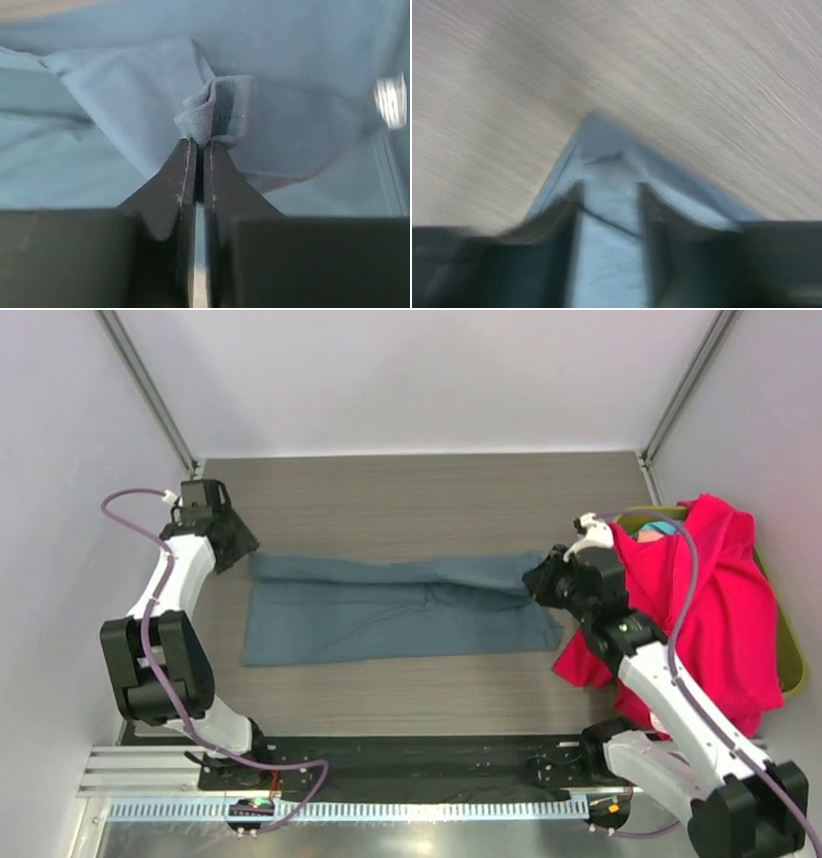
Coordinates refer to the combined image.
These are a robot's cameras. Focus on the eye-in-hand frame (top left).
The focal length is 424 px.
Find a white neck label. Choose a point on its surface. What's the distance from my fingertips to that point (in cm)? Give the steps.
Where the fingertips would meet: pixel (200, 152), depth: about 14.9 cm
White neck label: pixel (390, 102), depth: about 27.6 cm
Ahead = object depth - fingertip depth = 27.6 - 14.9 = 12.7 cm
Right of the fingertips: about 12.2 cm
Down from the fingertips: about -1.7 cm
Distance = sqrt(ahead^2 + right^2 + down^2) = sqrt(12.7^2 + 12.2^2 + (-1.7)^2) = 17.7 cm
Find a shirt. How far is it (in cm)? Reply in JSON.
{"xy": [294, 47], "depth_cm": 30.9}
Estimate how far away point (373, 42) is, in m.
0.28
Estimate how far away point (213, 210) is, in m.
0.09
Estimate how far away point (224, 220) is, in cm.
7.8
